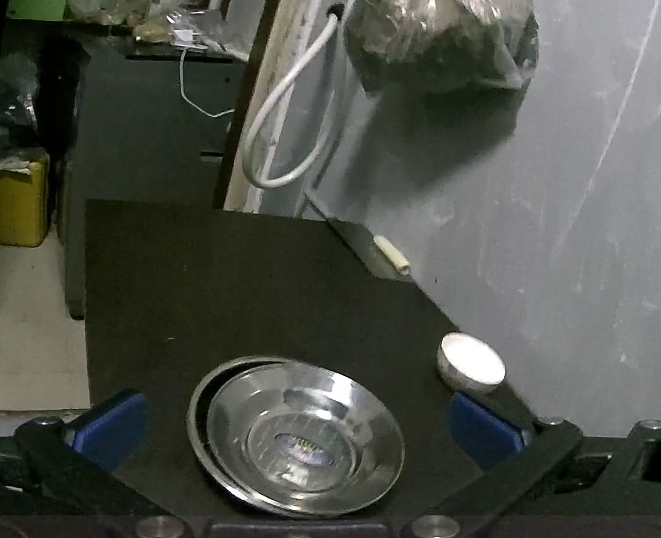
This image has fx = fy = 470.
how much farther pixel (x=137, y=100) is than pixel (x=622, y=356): 0.67 meters
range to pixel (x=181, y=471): 0.32 meters
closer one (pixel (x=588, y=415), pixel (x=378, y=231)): pixel (x=588, y=415)
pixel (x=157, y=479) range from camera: 0.30 meters
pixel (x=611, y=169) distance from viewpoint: 0.46 meters
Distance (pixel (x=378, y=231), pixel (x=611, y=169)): 0.44 meters
